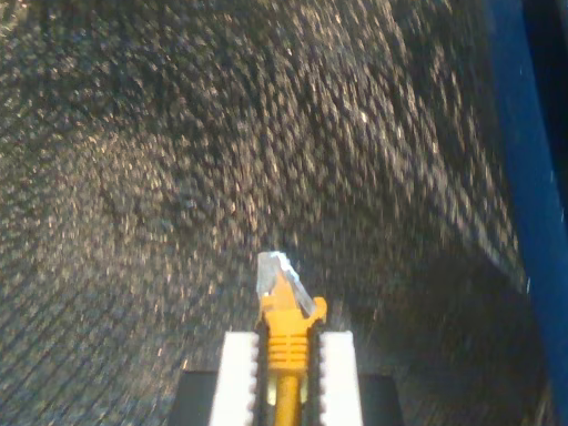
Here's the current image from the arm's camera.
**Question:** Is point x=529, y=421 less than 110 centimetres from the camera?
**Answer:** yes

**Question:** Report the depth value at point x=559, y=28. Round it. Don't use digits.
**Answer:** fifty-six centimetres

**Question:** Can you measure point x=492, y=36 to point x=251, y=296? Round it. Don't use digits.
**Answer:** twenty-nine centimetres

